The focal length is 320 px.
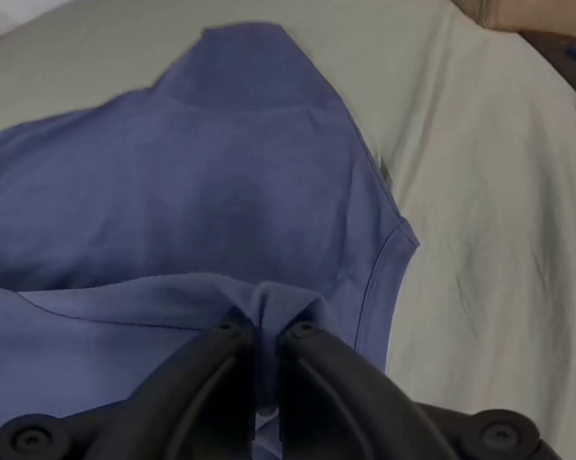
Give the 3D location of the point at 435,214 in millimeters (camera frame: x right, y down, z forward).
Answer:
(101, -8, 208)

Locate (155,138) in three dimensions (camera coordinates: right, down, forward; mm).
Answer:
(-116, -78, 258)

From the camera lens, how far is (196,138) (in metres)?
0.257

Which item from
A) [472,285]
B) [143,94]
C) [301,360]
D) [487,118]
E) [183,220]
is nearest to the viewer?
[301,360]

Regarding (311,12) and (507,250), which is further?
(311,12)

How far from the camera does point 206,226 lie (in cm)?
21.6

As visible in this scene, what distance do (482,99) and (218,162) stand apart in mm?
256

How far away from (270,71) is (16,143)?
0.317 meters

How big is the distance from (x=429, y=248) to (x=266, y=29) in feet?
1.005

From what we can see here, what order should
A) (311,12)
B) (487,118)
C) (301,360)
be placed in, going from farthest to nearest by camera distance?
(311,12)
(487,118)
(301,360)

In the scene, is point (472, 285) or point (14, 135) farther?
point (14, 135)

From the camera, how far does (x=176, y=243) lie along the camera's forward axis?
8.24 inches

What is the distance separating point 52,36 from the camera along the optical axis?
1.674ft

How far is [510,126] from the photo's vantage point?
0.239 meters

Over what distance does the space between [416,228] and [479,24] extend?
367mm

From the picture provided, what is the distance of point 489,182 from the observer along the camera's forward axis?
0.215 metres

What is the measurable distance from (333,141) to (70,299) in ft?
0.730

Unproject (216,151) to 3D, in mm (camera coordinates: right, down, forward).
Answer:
(-58, -63, 249)

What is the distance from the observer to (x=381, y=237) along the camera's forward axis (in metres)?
0.198

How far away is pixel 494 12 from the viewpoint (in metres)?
0.317

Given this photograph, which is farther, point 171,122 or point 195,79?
point 195,79

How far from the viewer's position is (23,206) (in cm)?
23.6

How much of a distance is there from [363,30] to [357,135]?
19.8 centimetres
